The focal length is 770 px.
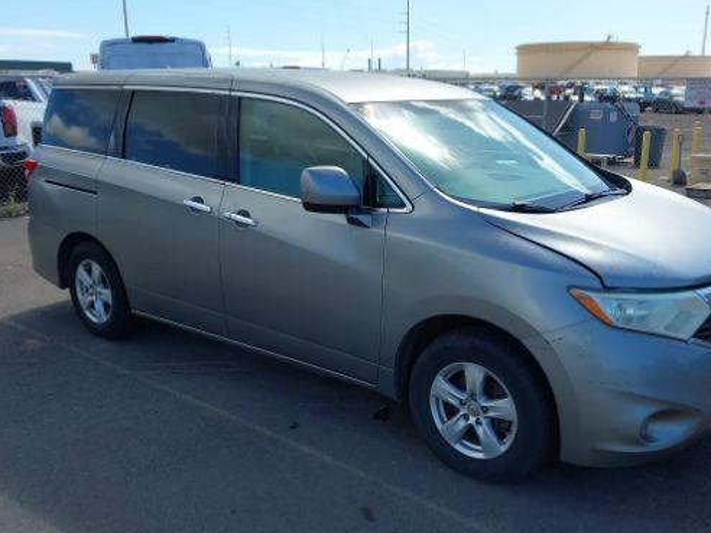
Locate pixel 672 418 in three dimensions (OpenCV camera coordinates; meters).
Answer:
(1.35, 0.65, 3.19)

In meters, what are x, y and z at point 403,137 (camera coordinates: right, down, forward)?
(0.25, -0.67, 3.98)

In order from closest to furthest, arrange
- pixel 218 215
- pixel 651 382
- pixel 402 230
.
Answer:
pixel 651 382, pixel 402 230, pixel 218 215

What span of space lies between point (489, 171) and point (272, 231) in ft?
4.00

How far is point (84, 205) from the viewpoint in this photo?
546 cm

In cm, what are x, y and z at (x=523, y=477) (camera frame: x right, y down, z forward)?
(78, 97, 348)

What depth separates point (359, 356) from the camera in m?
3.98

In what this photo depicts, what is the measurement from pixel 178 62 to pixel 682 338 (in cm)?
1053

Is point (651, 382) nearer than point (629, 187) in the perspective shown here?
Yes

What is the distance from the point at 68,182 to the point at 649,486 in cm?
431

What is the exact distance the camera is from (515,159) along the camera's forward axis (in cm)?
438

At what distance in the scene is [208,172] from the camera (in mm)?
4652

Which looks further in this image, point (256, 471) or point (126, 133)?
point (126, 133)

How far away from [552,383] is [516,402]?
8.1 inches

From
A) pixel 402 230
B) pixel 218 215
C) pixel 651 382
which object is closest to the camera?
pixel 651 382

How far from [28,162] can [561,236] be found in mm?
4467

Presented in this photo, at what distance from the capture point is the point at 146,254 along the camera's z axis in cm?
506

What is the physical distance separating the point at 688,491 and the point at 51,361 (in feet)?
13.4

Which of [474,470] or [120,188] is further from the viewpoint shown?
[120,188]

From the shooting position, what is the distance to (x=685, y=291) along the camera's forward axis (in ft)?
10.5

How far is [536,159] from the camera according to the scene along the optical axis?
451 cm

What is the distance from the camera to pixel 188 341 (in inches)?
223

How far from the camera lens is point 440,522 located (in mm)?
3318
